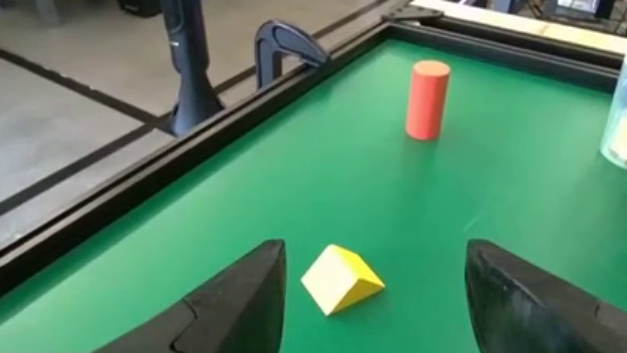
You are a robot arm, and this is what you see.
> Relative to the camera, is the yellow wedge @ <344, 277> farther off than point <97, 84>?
No
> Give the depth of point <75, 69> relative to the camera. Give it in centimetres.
Approx. 255.2 centimetres
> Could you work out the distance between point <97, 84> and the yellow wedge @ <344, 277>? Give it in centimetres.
Approx. 244.7 centimetres
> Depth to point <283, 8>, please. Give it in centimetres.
Approx. 320.9 centimetres
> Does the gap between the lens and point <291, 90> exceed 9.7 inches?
Yes
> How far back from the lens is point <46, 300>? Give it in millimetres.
Approx. 281 millimetres
